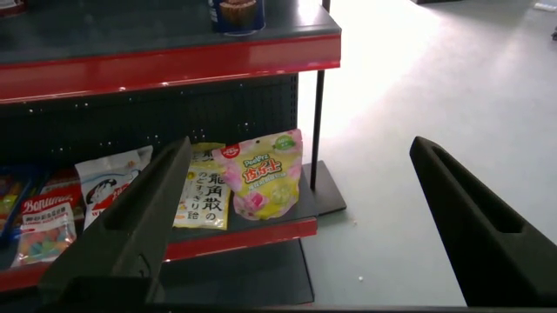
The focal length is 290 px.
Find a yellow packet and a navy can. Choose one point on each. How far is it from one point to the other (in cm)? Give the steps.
Yellow packet: pixel (259, 162), depth ≈ 57.7 cm
Navy can: pixel (237, 14), depth ≈ 32.4 cm
Gap in the image plane ≈ 17.3 cm
Depth gap = 57.7 - 32.4 = 25.3 cm
Distance = √(gap in the image plane² + depth gap²) = √(17.3² + 25.3²) = 30.6 cm
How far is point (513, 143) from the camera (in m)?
1.759
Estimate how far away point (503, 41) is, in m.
2.649
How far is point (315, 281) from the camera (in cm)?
116.3
